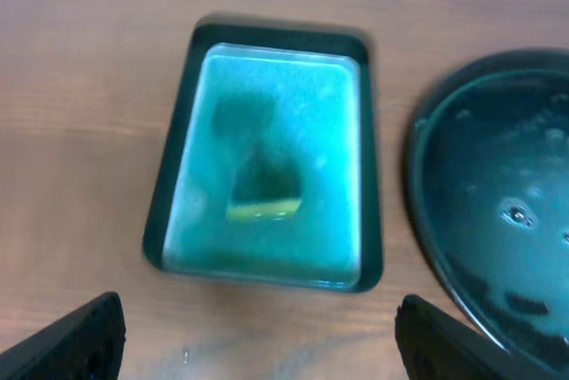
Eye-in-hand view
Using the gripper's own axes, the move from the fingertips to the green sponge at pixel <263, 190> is 0.3 cm right, 5.7 cm down and 19.3 cm forward.
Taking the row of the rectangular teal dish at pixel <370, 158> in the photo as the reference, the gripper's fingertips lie below it.
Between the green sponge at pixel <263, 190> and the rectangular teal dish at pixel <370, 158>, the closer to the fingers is the green sponge.
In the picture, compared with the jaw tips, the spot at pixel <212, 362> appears lower.
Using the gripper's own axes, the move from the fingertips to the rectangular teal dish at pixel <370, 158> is 10.8 cm right, 4.7 cm down and 24.4 cm forward.
